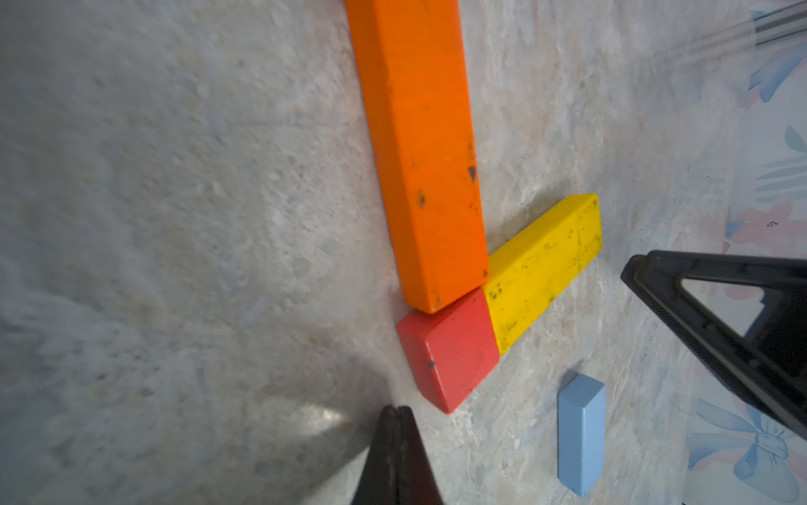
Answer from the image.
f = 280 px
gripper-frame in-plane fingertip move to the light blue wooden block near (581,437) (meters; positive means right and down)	[0.106, 0.072]
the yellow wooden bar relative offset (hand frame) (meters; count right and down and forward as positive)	[0.059, -0.033, 0.041]
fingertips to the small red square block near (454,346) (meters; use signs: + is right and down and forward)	[0.018, -0.022, 0.007]
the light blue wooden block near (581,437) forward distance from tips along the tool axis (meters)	0.039
